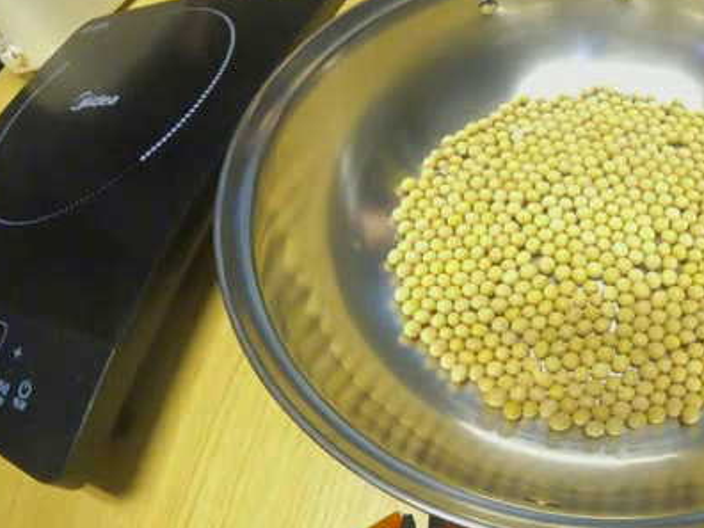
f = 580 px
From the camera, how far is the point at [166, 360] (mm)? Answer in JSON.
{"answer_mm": 274}
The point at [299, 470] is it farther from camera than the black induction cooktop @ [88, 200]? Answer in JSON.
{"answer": false}
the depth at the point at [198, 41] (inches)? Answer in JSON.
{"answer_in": 13.2}
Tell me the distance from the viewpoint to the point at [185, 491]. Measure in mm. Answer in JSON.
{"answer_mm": 232}
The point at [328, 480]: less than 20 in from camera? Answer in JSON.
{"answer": true}
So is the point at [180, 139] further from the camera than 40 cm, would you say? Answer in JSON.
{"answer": false}
